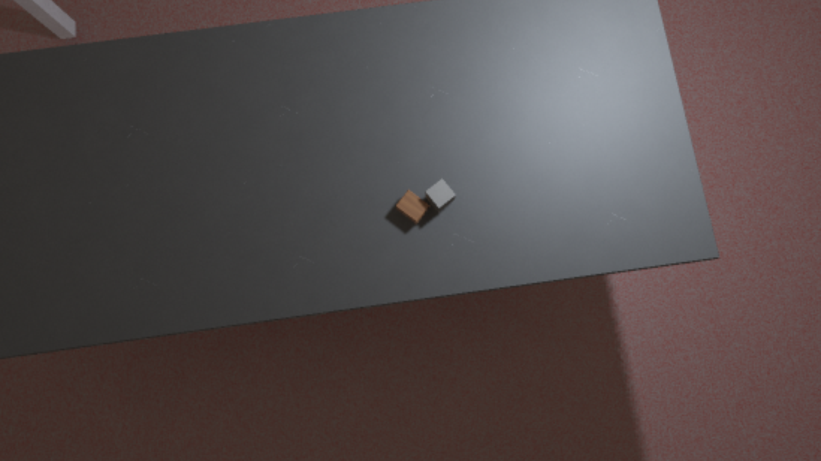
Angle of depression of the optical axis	80°
